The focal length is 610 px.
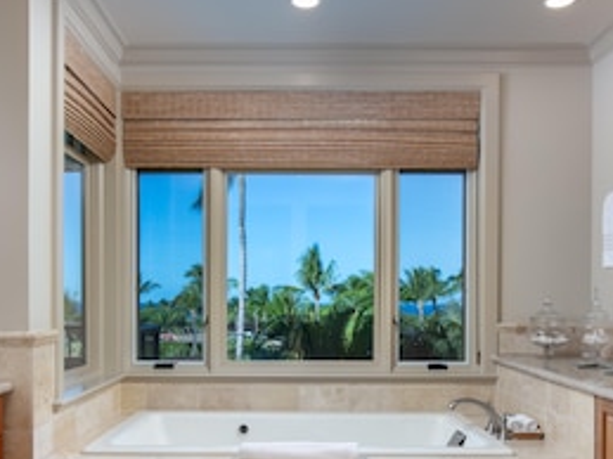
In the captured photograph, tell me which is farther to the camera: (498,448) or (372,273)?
(372,273)

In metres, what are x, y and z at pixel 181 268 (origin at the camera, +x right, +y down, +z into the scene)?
(-0.73, 0.25, 3.57)

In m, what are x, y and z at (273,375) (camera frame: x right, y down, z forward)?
(-0.19, 0.86, 3.44)

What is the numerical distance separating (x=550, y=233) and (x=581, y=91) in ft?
2.66

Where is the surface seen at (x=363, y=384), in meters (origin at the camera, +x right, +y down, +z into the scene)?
(0.33, 0.90, 3.39)

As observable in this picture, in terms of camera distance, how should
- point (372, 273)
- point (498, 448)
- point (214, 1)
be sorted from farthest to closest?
1. point (372, 273)
2. point (214, 1)
3. point (498, 448)

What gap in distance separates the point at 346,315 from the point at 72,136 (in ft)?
5.72

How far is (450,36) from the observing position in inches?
133

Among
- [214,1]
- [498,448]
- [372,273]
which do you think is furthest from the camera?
[372,273]

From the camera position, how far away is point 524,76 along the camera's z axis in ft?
11.6

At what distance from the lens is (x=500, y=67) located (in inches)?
140

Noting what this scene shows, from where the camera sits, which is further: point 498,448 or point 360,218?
point 360,218

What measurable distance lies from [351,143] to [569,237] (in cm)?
134

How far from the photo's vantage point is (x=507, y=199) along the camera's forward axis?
3.47 m

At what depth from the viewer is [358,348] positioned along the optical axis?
3.51 m

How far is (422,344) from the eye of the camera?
350cm

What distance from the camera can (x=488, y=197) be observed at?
3.45 m

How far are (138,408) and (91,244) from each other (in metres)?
0.94

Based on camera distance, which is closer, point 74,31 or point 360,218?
point 74,31

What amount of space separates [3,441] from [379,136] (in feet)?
7.94

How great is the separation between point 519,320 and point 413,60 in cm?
157

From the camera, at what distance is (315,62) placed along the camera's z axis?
3526 mm

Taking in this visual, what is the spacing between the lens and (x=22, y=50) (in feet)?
7.90
